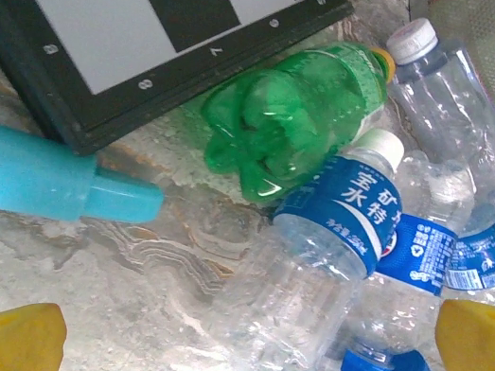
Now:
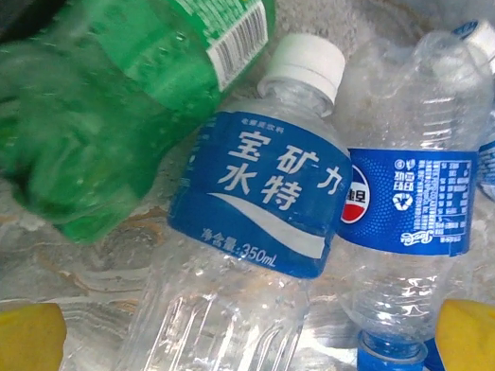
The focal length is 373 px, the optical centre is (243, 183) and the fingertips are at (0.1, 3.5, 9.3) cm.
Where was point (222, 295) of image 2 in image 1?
[330, 264]
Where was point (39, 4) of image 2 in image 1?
[276, 54]
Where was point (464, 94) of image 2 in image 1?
[459, 200]
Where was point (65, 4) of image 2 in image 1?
[298, 61]
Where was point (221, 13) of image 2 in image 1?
[372, 103]
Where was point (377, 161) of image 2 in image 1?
[406, 222]
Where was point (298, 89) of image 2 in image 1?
[380, 161]
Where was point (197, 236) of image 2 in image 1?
[322, 222]
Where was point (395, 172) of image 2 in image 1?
[416, 231]
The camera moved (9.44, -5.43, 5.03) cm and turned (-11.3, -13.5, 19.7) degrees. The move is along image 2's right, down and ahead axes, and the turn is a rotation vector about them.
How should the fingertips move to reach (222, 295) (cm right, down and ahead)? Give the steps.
Same point in image 1: (330, 264)
Lens distortion: small
With the camera's turn undone = (330, 264) rotated by (11.3, 13.5, -19.7) degrees = (438, 142)
Disparity in x = 438 − 222 = 216 px
Pixels from centre = 438 − 243 = 195 px
Depth = (focal length × move right − pixels from centre × move ahead) / disparity = (373 × 9.44 − 195 × 5.03) / 216 = (3521.12 − 980.85) / 216 = 2540.27 / 216 = 11.8 cm
Right of the camera = (x − centre x) × depth / focal length = (222 − 243) × 11.8 / 373 = -0.7 cm
Down from the camera = (y − centre y) × depth / focal length = (295 − 183) × 11.8 / 373 = 3.5 cm
Offset = (right, down, depth) − fingertips = (-0.7, 3.5, 11.8) − (0.1, 3.5, 9.3) = (-0.8, 0.0, 2.5) cm
Between the fingers? no
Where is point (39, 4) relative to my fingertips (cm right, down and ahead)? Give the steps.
Same point in image 1: (276, 54)
Lens distortion: small
With the camera's turn undone = (276, 54) rotated by (11.3, 13.5, -19.7) degrees = (308, -62)
Disparity in x = 308 − 39 = 269 px
Pixels from centre = 308 − 243 = 65 px
Depth = (focal length × move right − pixels from centre × move ahead) / disparity = (373 × 9.44 − 65 × 5.03) / 269 = (3521.12 − 326.95) / 269 = 3194.17 / 269 = 11.9 cm
Right of the camera = (x − centre x) × depth / focal length = (39 − 243) × 11.9 / 373 = -6.5 cm
Down from the camera = (y − centre y) × depth / focal length = (4 − 183) × 11.9 / 373 = -5.7 cm
Offset = (right, down, depth) − fingertips = (-6.5, -5.7, 11.9) − (0.1, 3.5, 9.3) = (-6.6, -9.2, 2.6) cm
Between the fingers? no
